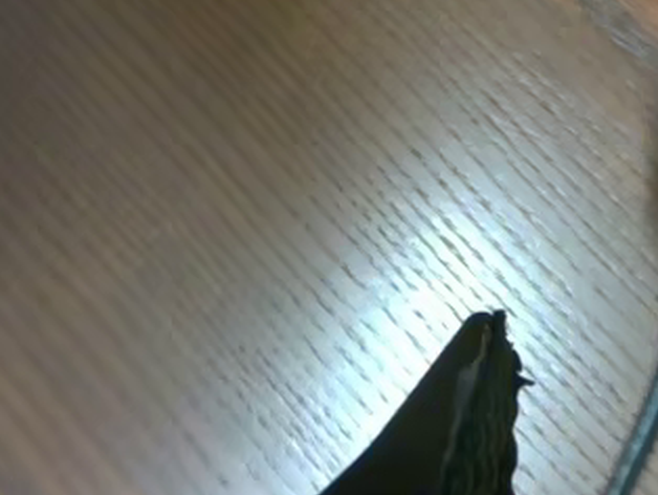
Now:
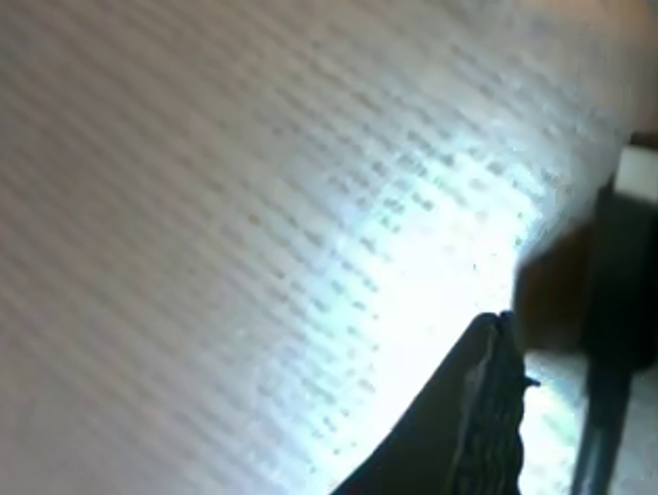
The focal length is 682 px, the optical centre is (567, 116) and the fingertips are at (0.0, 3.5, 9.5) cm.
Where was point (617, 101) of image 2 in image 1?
out of view
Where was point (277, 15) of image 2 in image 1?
[475, 22]
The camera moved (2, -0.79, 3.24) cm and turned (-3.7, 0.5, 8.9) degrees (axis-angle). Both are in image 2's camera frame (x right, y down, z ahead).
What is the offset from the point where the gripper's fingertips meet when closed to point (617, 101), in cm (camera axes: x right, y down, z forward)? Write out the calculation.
In image 1: out of view, so can't triangulate
Estimated depth ≈ 9.4 cm
Right of the camera = (x - centre x) * depth / focal length = (617 - 567) * 9.4 / 682 = 0.7 cm
Down from the camera = (y - centre y) * depth / focal length = (101 - 116) * 9.4 / 682 = -0.2 cm
Offset = (right, down, depth) - fingertips = (0.7, -0.2, 9.4) - (0.0, 3.5, 9.5) = (0.7, -3.7, -0.1) cm
Between the fingers? no
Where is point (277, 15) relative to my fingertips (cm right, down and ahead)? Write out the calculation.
In image 1: (475, 22)
Lens distortion: small
With the camera's turn undone = (475, 22) rotated by (3.7, -0.5, -8.9) degrees = (451, -7)
Shift in x = 451 - 277 = 174 px
Pixels from centre = 451 - 567 = -116 px
Depth = (focal length * move right - pixels from centre * move ahead) / shift = (682 * 2 - (-116) * 3.24) / 174 = (1364 - (-375.84)) / 174 = 1739.84 / 174 = 10.0 cm
Right of the camera = (x - centre x) * depth / focal length = (277 - 567) * 10.0 / 682 = -4.3 cm
Down from the camera = (y - centre y) * depth / focal length = (15 - 116) * 10.0 / 682 = -1.5 cm
Offset = (right, down, depth) - fingertips = (-4.3, -1.5, 10.0) - (0.0, 3.5, 9.5) = (-4.3, -5.0, 0.5) cm
Between the fingers? no
